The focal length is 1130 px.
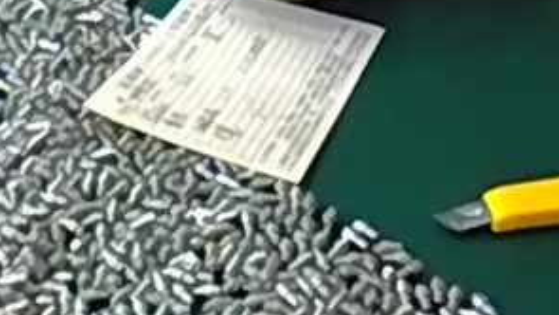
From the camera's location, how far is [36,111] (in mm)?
439

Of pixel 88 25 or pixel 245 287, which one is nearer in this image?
pixel 245 287

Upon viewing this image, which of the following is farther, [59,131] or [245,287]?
[59,131]

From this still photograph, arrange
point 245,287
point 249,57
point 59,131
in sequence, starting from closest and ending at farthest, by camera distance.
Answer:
1. point 245,287
2. point 59,131
3. point 249,57

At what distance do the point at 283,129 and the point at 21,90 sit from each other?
0.108m

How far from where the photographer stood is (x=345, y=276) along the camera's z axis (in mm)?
388

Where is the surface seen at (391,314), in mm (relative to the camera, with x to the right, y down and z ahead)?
(36, 51, 375)

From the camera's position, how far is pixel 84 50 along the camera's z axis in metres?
0.472

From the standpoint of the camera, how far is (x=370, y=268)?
0.391 metres

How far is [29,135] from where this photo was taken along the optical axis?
1.392 ft

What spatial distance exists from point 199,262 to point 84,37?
136 mm

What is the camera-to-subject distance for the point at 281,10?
0.504 metres

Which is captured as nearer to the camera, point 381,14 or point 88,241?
point 88,241

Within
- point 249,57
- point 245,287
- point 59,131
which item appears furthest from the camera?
point 249,57

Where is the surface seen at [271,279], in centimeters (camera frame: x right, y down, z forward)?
(-0.3, 4.1, 38.5)

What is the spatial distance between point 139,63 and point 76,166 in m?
0.065

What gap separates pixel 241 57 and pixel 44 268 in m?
0.137

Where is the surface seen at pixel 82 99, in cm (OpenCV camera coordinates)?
(-7.7, -2.3, 44.3)

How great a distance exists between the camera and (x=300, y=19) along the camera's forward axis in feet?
1.636

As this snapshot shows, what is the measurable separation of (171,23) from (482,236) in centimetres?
16.6

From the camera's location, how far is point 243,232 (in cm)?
40.1

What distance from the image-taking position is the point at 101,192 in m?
0.408

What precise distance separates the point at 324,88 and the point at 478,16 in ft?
0.287
